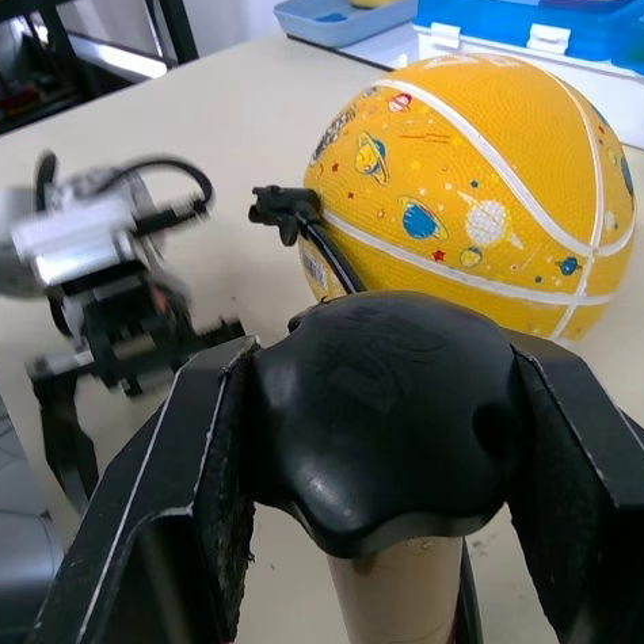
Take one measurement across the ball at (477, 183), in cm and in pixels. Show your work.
Actual size ≈ 15.2 cm
Edge pixels: (321, 139), (634, 228)
Apparent size = √((634 - 321)² + (228 - 139)²) = 325 px
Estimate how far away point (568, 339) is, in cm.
25.2
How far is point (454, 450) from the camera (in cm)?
6.7
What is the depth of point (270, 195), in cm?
24.0
